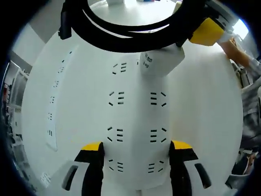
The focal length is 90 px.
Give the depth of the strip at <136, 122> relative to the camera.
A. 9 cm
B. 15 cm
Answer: A
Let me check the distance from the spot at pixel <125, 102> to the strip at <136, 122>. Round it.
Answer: 3 cm
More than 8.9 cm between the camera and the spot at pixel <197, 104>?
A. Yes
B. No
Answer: A
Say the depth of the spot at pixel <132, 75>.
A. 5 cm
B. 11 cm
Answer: B
